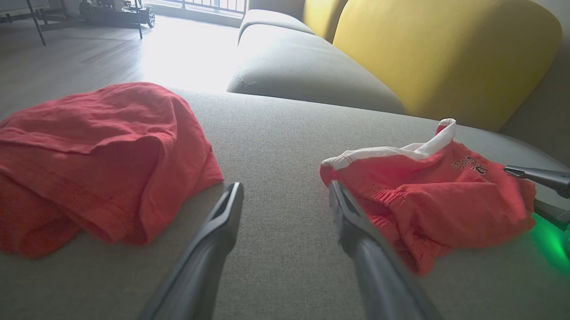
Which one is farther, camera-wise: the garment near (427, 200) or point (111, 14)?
point (111, 14)

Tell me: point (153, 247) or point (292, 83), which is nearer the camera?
point (153, 247)

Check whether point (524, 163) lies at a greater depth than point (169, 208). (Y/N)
Y

